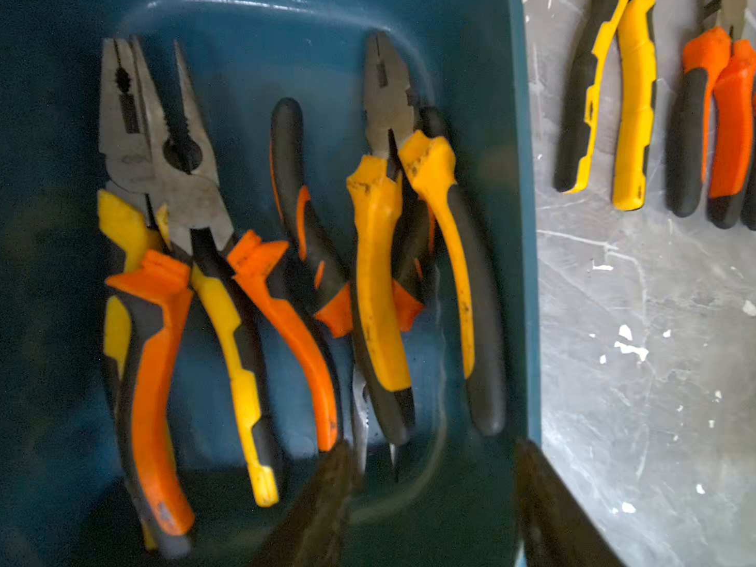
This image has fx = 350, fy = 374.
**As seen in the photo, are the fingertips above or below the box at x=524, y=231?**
below

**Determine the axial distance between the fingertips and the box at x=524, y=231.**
4.6 cm

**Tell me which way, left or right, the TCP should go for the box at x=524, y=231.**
right

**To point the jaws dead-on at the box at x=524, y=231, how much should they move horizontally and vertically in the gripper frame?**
right 3.1 cm; up 4.4 cm

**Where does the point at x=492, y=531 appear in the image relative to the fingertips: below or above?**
below

